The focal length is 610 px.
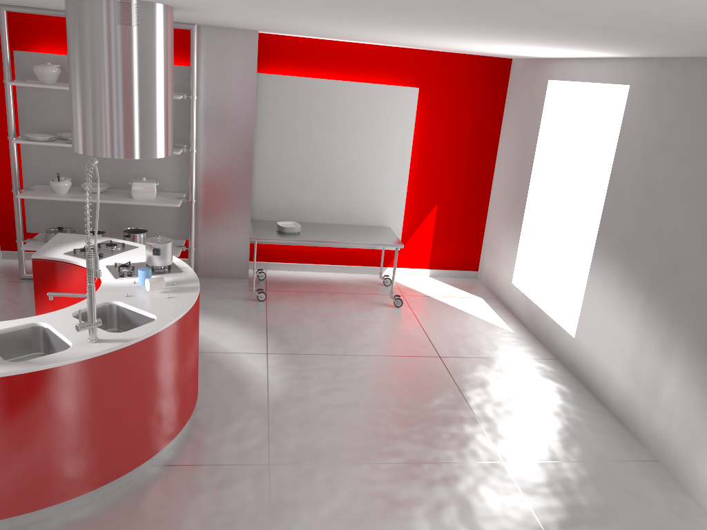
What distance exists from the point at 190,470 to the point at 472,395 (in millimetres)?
2224

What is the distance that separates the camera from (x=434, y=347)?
218 inches

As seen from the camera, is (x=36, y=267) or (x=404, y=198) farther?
(x=404, y=198)

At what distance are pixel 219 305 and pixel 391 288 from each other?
1.76 meters

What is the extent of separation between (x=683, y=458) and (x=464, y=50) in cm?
412

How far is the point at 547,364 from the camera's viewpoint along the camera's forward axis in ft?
17.8

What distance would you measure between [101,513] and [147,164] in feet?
13.1

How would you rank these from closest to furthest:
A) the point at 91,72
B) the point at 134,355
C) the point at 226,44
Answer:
the point at 134,355 < the point at 91,72 < the point at 226,44

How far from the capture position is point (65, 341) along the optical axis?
3.14 metres

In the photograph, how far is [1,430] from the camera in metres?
2.84

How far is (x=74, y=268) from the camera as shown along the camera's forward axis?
428cm

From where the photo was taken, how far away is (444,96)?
6.85 meters

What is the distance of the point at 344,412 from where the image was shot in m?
4.36

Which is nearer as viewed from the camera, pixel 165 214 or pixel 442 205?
pixel 165 214

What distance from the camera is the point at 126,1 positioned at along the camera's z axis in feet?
11.9

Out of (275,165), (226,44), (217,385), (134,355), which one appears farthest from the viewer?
(275,165)

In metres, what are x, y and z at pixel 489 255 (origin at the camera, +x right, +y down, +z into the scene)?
(1.61, -0.11, 7.24)

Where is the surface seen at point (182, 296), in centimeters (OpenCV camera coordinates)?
(-107, 20, 383)

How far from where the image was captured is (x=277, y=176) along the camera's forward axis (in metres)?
6.58

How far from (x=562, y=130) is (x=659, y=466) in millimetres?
3388

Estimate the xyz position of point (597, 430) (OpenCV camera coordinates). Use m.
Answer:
(1.77, 1.20, 4.43)

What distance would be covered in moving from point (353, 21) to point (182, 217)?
3.55 meters

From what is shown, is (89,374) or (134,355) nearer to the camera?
(89,374)
